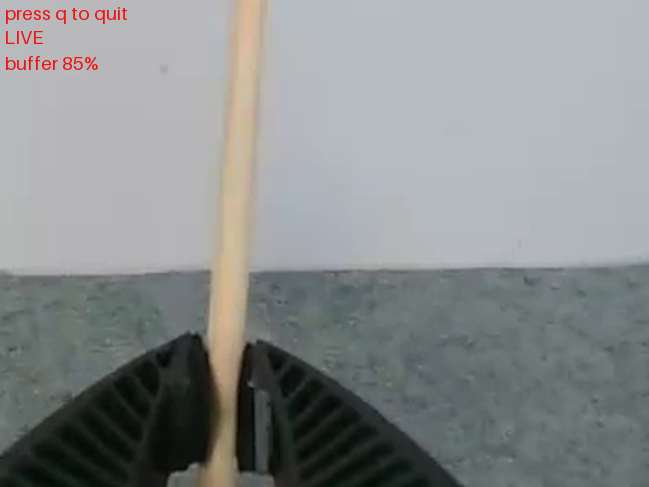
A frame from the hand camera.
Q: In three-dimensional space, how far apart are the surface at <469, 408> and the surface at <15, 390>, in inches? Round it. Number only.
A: 9
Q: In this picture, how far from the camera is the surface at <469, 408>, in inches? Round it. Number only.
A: 17
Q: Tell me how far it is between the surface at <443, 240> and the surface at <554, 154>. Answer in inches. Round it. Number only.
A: 3
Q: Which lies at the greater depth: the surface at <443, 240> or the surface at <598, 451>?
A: surface at <443, 240>
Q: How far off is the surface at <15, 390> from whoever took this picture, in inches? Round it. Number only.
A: 15
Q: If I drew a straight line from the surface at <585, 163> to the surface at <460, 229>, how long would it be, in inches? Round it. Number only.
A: 3
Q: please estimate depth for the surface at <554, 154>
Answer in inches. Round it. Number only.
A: 20
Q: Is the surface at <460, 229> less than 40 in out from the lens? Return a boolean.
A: True
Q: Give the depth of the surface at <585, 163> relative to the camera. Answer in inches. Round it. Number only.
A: 20
